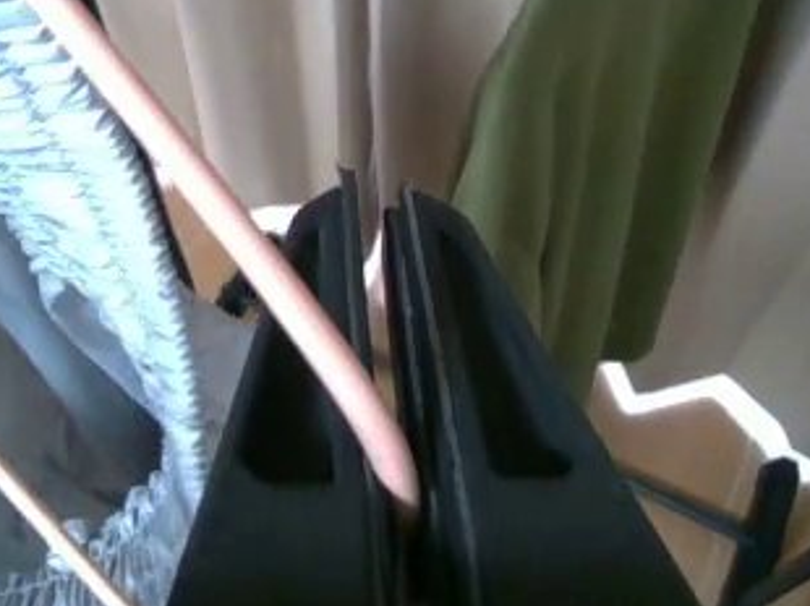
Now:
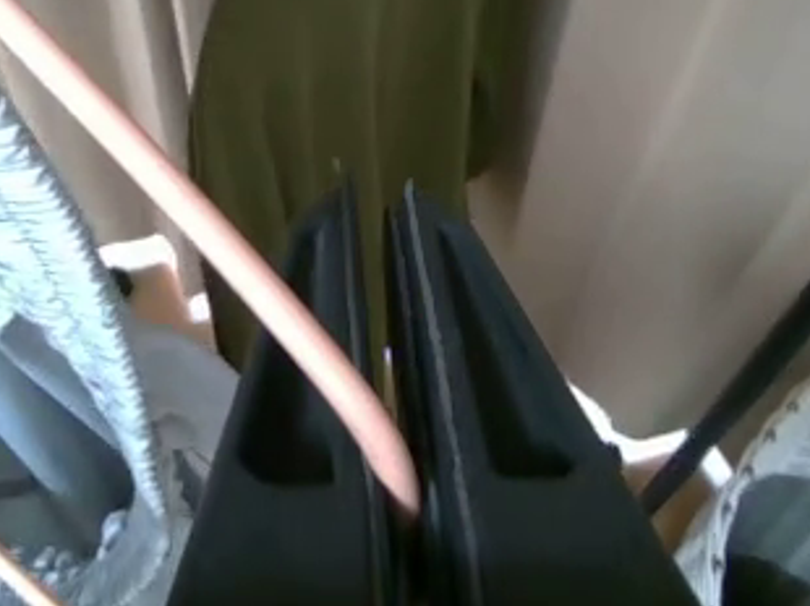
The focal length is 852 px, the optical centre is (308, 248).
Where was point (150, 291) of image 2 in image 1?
hidden
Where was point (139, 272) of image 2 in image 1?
hidden
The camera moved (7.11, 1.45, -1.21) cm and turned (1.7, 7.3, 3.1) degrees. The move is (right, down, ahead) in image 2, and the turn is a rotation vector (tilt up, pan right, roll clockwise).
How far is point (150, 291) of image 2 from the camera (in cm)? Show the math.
Same point in image 1: hidden, so can't triangulate
Depth by eye ≈ 126.3 cm
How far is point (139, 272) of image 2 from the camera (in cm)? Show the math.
Same point in image 1: hidden, so can't triangulate
Depth by eye ≈ 127.8 cm
